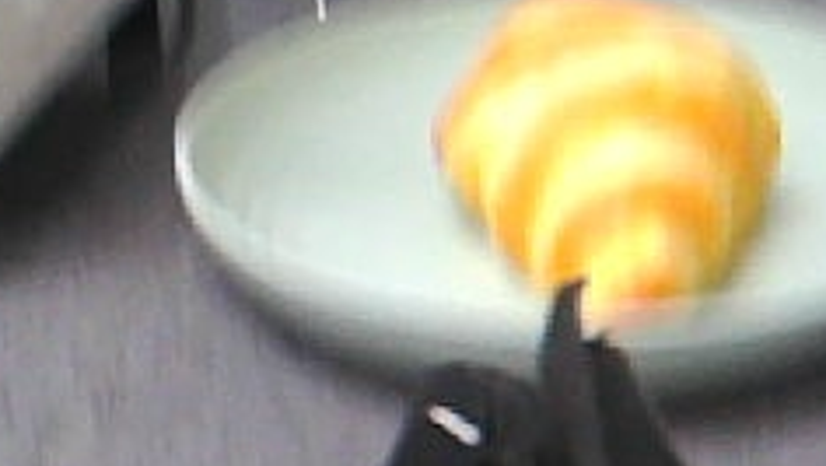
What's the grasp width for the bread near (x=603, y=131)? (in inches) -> 3.1 in
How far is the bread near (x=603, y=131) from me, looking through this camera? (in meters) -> 0.385 m
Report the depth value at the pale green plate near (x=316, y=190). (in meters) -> 0.436 m
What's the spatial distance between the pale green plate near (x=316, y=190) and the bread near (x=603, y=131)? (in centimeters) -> 8.9 cm
